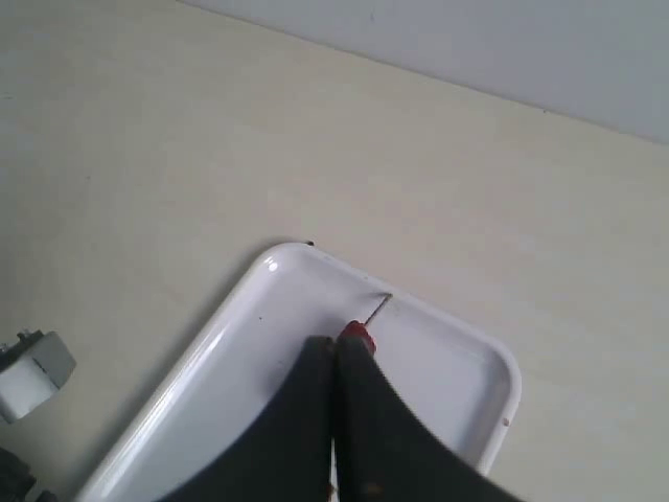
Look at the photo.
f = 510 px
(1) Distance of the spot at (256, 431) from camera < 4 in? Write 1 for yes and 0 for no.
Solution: 1
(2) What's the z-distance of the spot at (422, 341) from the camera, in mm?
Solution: About 331 mm.
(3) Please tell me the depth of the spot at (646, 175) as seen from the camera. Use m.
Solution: It's about 0.377 m away.
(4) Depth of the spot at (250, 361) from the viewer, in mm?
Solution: 343 mm.
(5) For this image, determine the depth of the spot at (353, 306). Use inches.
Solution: Its depth is about 13.8 in.
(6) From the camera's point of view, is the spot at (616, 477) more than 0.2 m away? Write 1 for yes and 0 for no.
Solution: 1
